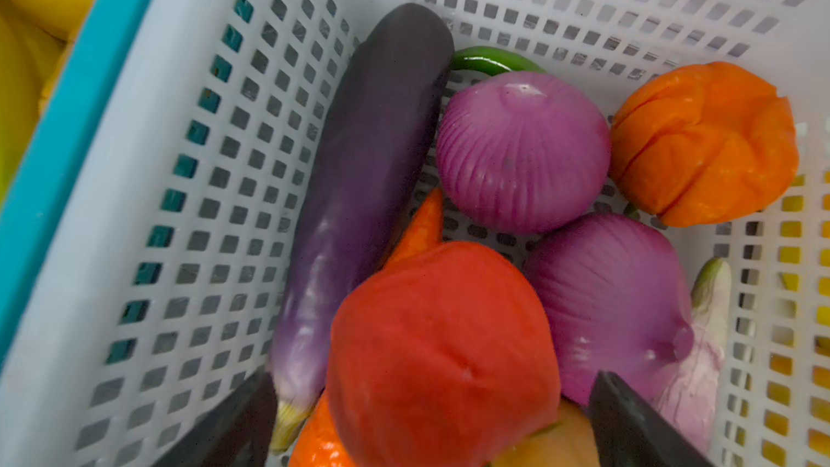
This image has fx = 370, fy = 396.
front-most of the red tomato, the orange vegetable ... red tomato
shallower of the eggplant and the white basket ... white basket
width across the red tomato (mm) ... 70
